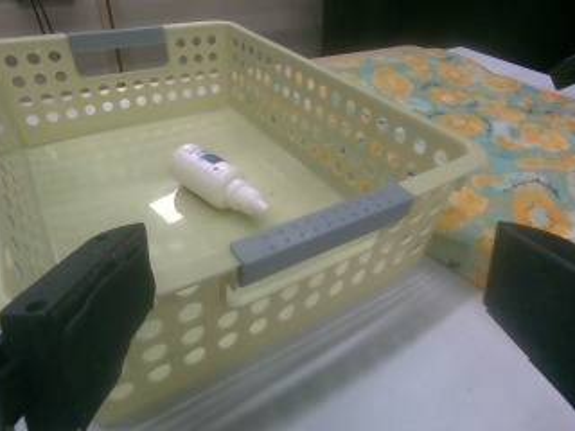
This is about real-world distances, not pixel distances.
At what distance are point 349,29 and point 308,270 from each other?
155.9 centimetres

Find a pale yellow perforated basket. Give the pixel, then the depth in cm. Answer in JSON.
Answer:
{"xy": [349, 149], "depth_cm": 27.3}

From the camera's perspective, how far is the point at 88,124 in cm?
34.1

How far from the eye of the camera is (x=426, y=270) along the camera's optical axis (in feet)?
0.807

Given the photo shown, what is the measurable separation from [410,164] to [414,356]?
0.108 metres

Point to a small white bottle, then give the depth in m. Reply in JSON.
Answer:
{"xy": [216, 176], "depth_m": 0.257}

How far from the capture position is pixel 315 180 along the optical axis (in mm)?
308

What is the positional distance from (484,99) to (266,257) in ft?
1.442

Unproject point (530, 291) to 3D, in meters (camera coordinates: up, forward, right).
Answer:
(-0.016, 0.082, 0.051)

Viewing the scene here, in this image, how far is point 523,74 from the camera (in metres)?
0.581

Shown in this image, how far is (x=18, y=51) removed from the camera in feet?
0.949

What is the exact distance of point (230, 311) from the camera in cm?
15.4

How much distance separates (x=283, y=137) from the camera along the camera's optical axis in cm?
33.7

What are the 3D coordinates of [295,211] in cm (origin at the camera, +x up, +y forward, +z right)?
(0.3, 28.0, 0.6)

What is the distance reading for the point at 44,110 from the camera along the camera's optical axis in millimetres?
317

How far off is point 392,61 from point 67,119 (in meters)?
0.376

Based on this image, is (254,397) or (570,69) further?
(570,69)

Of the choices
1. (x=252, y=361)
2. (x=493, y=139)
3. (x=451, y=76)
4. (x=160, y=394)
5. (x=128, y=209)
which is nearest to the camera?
(x=160, y=394)

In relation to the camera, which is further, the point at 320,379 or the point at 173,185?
the point at 173,185
